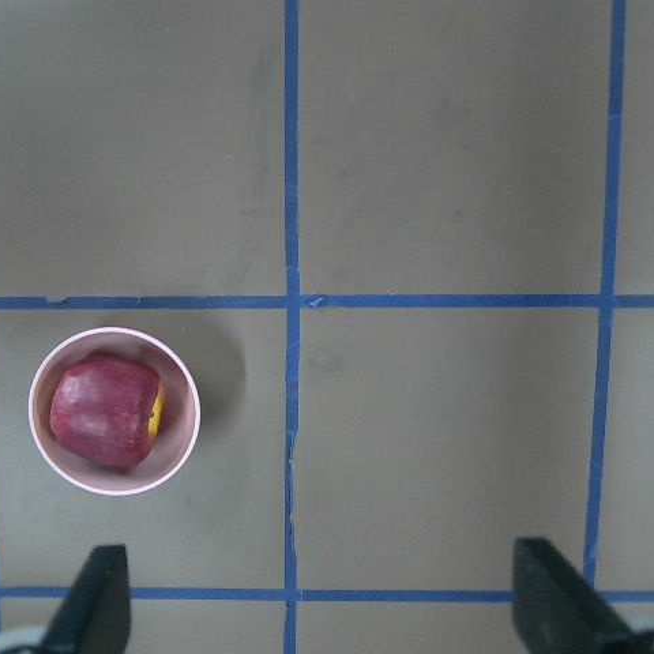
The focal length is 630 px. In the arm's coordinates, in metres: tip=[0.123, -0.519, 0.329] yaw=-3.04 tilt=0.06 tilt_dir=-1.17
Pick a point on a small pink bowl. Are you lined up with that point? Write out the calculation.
Small pink bowl: pixel (180, 418)
Where the gripper would land: (296, 381)
Gap right in the picture ≈ -0.089 m
Gap up in the picture ≈ -0.024 m
Picture right, in the arm's axes = (cos(yaw), sin(yaw)) = (cos(-3.04), sin(-3.04)) = (-0.995, -0.101)
Picture up, in the arm's axes = (-sin(yaw), cos(yaw)) = (0.101, -0.995)
Move = gap right × picture right + gap up × picture up = -0.089 × (-0.995, -0.101) + (-0.024) × (0.101, -0.995) = (0.086, 0.033) m
Goal = tip + move = (0.123, -0.519) + (0.086, 0.033) = (0.209, -0.486) m
Distance to move = √(0.086² + 0.033²) = 0.092 m
Lined up (within 0.02 m)? 0.092 ≥ 0.02, so no
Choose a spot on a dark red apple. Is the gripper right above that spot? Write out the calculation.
Dark red apple: pixel (105, 414)
Where the gripper would land: (296, 381)
Gap right in the picture ≈ -0.132 m
Gap up in the picture ≈ -0.011 m
Picture right, in the arm's axes = (cos(yaw), sin(yaw)) = (cos(-3.04), sin(-3.04)) = (-0.995, -0.101)
Picture up, in the arm's axes = (-sin(yaw), cos(yaw)) = (0.101, -0.995)
Move = gap right × picture right + gap up × picture up = -0.132 × (-0.995, -0.101) + (-0.011) × (0.101, -0.995) = (0.130, 0.024) m
Goal = tip + move = (0.123, -0.519) + (0.130, 0.024) = (0.253, -0.495) m
Distance to move = √(0.130² + 0.024²) = 0.132 m
Lined up (within 0.02 m)? 0.132 ≥ 0.02, so no
